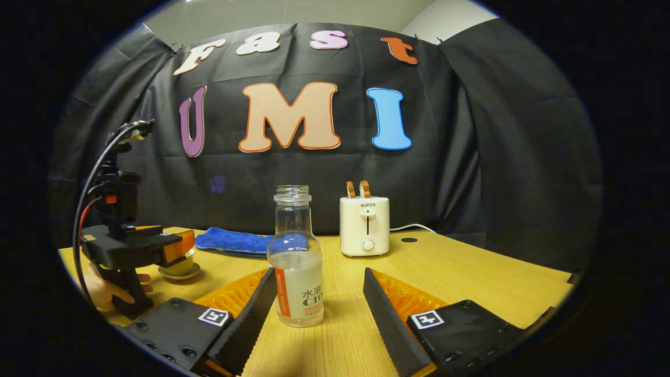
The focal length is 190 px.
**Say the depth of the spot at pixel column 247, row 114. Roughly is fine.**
~61cm

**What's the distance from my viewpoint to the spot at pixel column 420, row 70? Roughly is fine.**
~68cm

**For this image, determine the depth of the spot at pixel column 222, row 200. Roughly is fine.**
~63cm

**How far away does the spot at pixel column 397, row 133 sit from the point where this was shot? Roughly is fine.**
~67cm

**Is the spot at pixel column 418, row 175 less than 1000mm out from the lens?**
Yes

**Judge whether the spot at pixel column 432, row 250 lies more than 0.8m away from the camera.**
No

